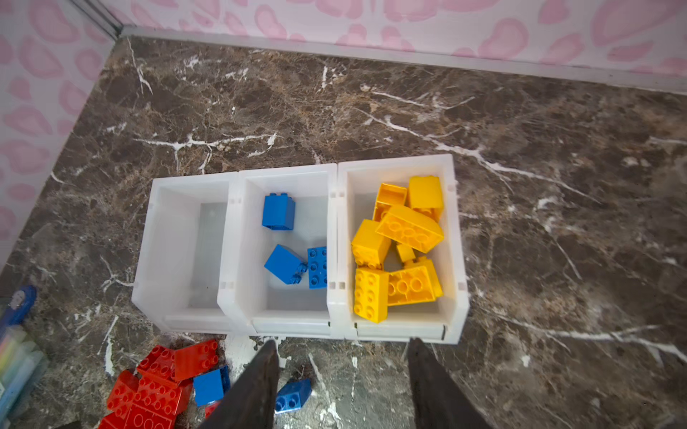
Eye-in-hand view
If the yellow brick at (370, 309) were pushed toward the right edge of the photo, would it get horizontally farther from the blue brick at (211, 385)? Answer: Yes.
Which direction, as seen by the camera, would carry the yellow brick at (370, 309) toward the blue brick at (211, 385) rather than away from it: left or right? Answer: Left.
